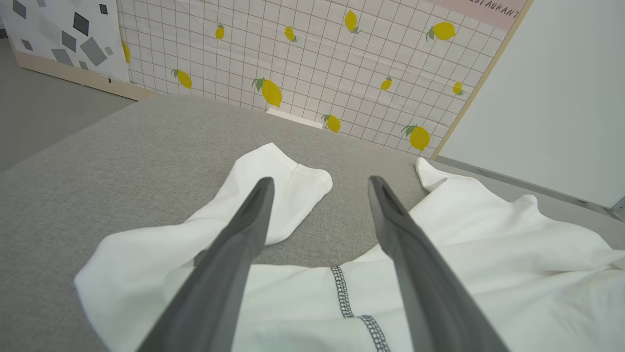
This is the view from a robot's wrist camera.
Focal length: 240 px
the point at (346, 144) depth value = 38 cm
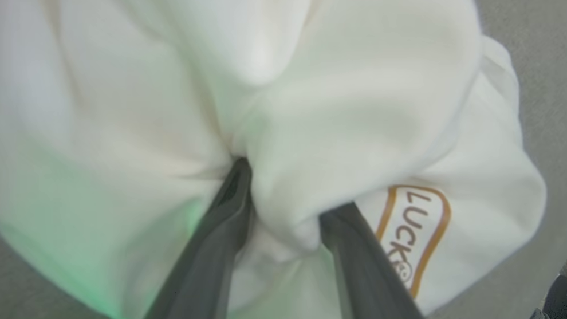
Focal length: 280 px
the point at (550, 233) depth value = 18 cm
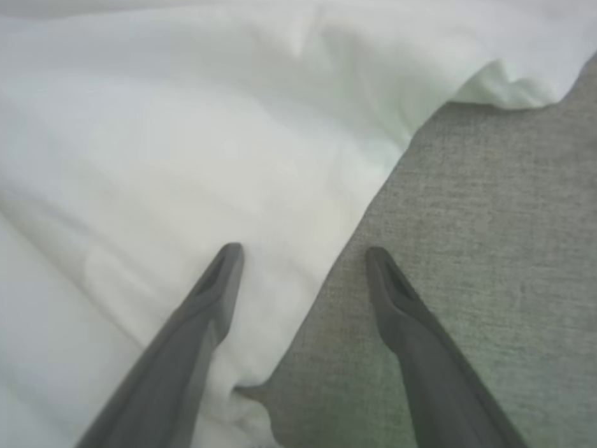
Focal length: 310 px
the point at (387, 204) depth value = 10 cm
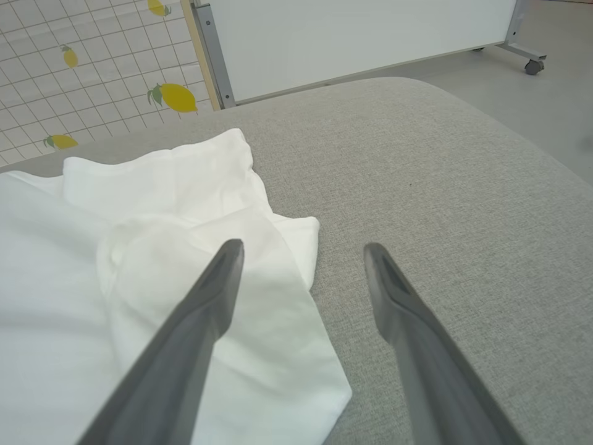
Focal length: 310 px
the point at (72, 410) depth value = 16 cm
